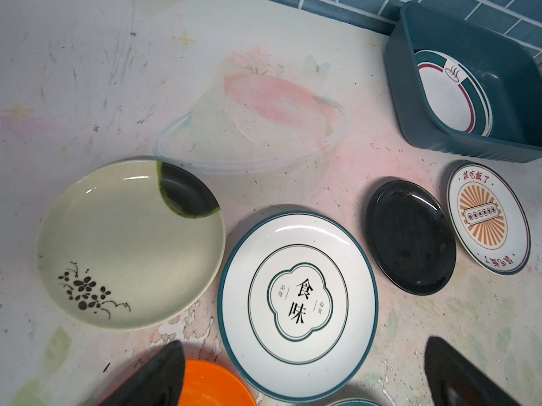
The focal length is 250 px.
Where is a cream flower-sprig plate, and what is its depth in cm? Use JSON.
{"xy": [129, 245], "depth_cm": 24.2}
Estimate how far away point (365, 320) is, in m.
0.294
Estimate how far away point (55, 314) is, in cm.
21.1
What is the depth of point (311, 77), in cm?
39.3
